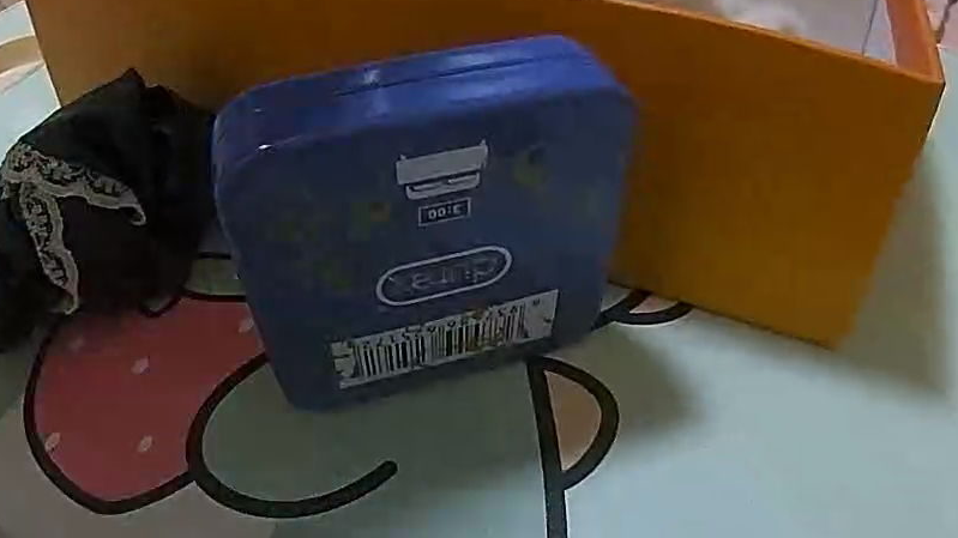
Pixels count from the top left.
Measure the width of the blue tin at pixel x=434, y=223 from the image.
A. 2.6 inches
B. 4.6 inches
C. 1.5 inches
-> A
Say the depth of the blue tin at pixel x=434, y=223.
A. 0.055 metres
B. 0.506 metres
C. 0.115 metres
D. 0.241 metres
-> C
